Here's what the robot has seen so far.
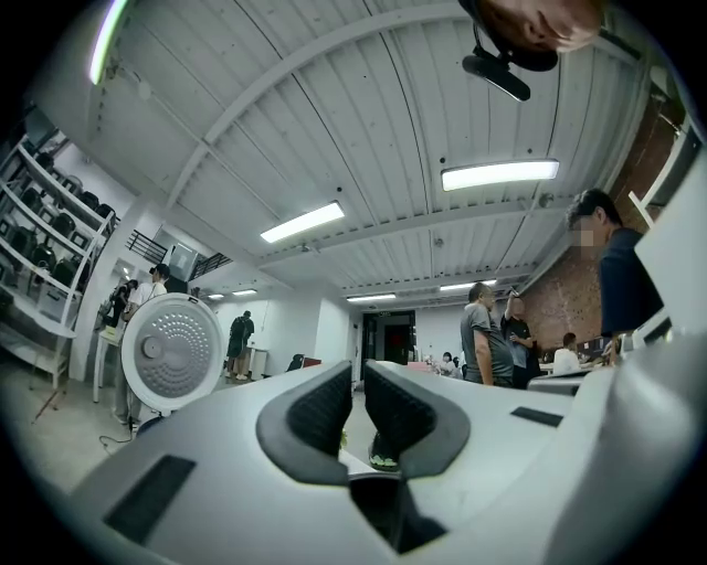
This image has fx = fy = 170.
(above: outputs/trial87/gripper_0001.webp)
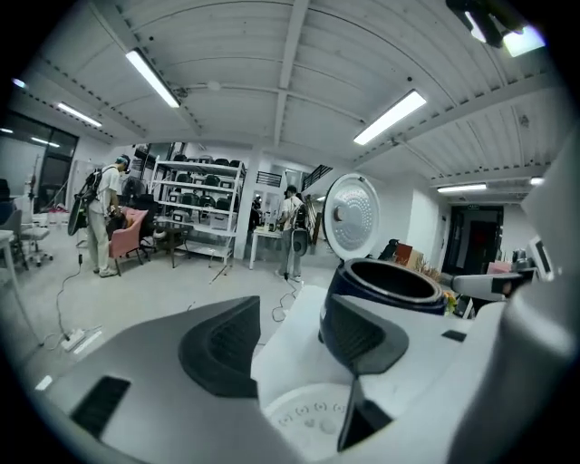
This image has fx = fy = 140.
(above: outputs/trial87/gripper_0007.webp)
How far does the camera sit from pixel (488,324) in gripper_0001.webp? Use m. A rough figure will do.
1.0 m
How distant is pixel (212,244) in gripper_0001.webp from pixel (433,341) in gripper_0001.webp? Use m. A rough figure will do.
5.5 m
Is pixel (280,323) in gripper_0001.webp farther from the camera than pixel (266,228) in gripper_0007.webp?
yes
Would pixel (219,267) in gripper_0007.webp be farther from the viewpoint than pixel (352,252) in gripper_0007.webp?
yes
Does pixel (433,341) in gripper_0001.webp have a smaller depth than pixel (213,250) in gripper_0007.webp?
no
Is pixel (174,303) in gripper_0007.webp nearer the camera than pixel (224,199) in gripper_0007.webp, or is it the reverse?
pixel (174,303) in gripper_0007.webp
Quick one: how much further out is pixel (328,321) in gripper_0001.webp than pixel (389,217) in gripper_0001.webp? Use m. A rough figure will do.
1.6 m
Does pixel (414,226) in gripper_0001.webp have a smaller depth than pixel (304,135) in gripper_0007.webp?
yes
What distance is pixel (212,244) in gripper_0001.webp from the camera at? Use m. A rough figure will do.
2.4 m
